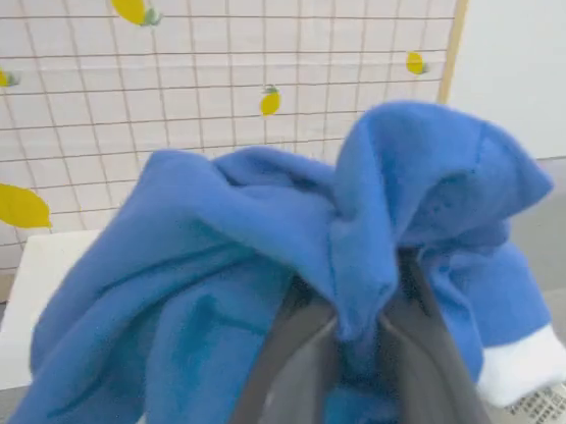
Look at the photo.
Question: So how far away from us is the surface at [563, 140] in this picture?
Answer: 115.0 cm

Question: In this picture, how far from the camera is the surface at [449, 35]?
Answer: 73.7 cm

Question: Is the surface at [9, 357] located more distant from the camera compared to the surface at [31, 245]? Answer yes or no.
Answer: no

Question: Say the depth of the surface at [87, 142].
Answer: 73.9 cm

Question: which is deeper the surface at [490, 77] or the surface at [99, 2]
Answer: the surface at [490, 77]

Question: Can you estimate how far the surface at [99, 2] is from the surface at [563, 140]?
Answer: 105.0 cm

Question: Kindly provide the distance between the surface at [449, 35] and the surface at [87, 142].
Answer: 55.8 cm

